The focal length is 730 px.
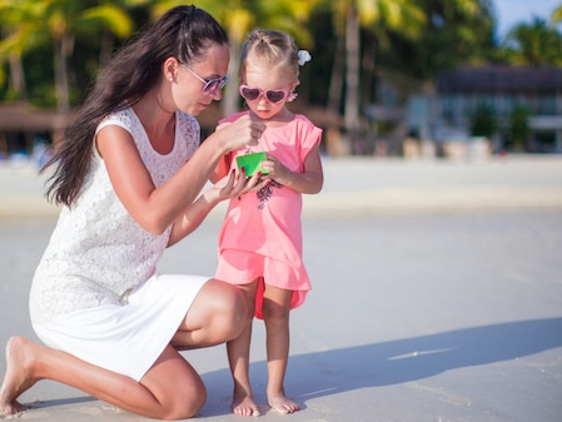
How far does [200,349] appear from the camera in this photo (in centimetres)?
359

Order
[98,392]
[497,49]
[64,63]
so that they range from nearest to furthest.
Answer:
[98,392] → [64,63] → [497,49]

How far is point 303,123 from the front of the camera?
277 centimetres

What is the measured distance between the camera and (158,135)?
2.66 meters

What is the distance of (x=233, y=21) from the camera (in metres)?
26.8

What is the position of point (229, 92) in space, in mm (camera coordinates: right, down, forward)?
(-2016, -4665, 28399)

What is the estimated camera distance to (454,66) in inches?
1481

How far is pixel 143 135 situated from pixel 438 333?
205 centimetres

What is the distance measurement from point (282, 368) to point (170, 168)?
85 centimetres

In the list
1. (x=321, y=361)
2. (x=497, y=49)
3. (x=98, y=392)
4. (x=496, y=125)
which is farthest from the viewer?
(x=497, y=49)

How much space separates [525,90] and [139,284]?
4605cm

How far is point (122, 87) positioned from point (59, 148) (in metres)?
0.34

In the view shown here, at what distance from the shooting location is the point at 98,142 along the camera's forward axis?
95.8 inches

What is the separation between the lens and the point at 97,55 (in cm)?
3310

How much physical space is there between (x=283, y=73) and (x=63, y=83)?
2741cm

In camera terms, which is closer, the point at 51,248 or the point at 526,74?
the point at 51,248

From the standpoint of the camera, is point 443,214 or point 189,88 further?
point 443,214

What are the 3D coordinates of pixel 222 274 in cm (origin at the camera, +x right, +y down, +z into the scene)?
(-22, 24, 273)

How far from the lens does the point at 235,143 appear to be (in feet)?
7.64

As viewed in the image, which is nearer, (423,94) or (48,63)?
(48,63)

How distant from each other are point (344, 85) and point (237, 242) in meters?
35.0

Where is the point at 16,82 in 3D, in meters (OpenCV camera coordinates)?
(-11.77, -5.75, 31.76)

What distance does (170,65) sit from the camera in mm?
2502
